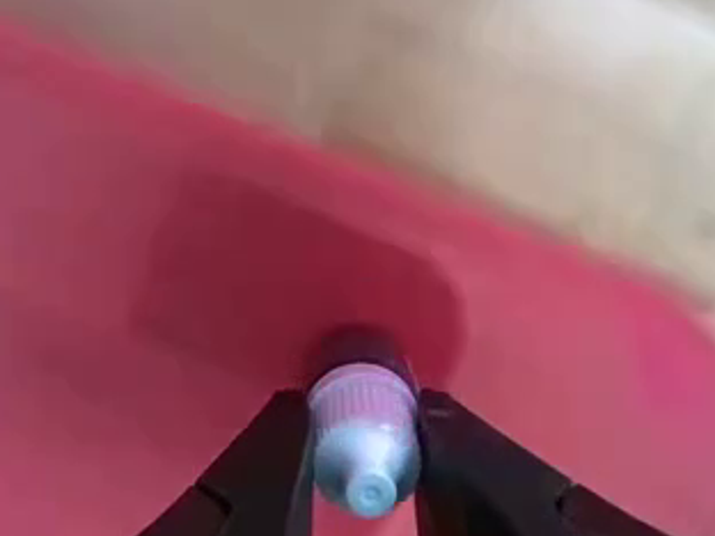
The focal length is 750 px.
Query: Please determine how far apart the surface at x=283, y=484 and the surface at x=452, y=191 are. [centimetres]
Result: 7.5
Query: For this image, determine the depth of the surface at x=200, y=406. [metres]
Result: 0.138
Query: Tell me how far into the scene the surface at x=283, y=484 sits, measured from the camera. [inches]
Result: 2.9
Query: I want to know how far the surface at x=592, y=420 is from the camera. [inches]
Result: 5.7
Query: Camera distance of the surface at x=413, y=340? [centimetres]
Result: 14.0
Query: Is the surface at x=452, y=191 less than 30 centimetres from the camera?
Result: yes
